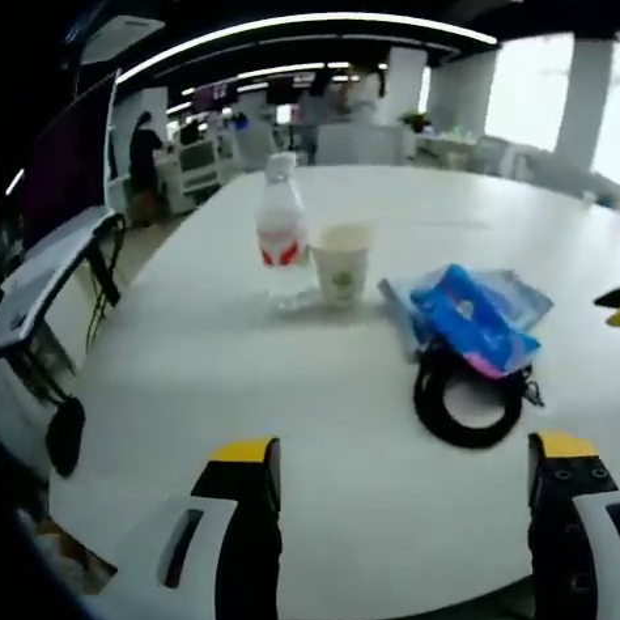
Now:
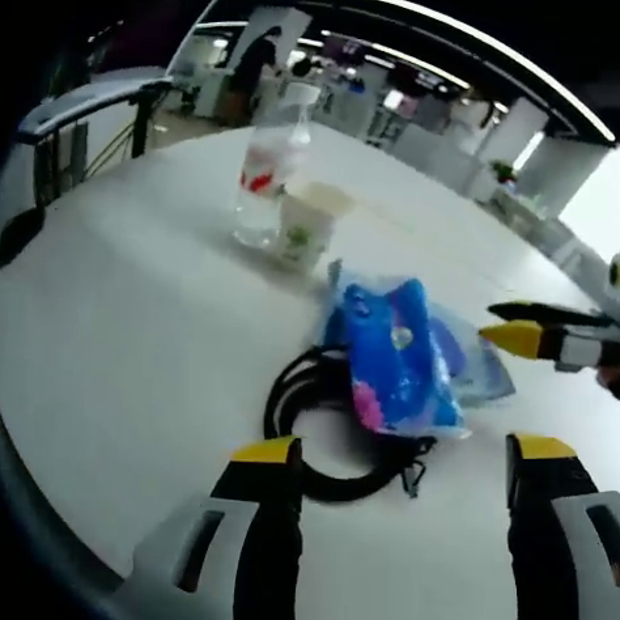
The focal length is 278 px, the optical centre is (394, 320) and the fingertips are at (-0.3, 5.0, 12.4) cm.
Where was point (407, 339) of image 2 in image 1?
[470, 307]
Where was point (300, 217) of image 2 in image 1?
[338, 264]
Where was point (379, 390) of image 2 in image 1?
[480, 351]
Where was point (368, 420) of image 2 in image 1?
[490, 373]
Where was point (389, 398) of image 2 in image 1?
[488, 352]
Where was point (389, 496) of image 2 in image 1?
[526, 415]
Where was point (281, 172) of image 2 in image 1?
[301, 235]
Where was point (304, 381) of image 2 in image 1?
[425, 378]
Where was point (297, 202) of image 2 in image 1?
[332, 253]
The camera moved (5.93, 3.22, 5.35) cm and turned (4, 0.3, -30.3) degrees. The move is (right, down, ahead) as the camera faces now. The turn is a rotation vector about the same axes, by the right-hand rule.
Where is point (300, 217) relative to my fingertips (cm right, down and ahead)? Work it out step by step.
Match in image 1: (338, 264)
Lens distortion: too large to triangulate
Estimated depth ~ 22.8 cm
Right of the camera ~ -8.5 cm
Down from the camera ~ -9.3 cm
Offset = (right, down, depth) - fingertips = (-8.5, -9.3, 22.8) - (-0.3, 5.0, 12.4) = (-8.2, -14.3, 10.4) cm
Would closing now pinch that exact spot? no
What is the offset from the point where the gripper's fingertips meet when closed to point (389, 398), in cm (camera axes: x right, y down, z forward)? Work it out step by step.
Match in image 1: (488, 352)
Lens distortion: too large to triangulate
Estimated depth ~ 18.9 cm
Right of the camera = (x - centre x) * depth / focal length = (389 - 394) * 18.9 / 278 = -0.3 cm
Down from the camera = (y - centre y) * depth / focal length = (398 - 320) * 18.9 / 278 = 5.3 cm
Offset = (right, down, depth) - fingertips = (-0.3, 5.3, 18.9) - (-0.3, 5.0, 12.4) = (0.0, 0.3, 6.5) cm
Would closing now pinch that exact spot? no
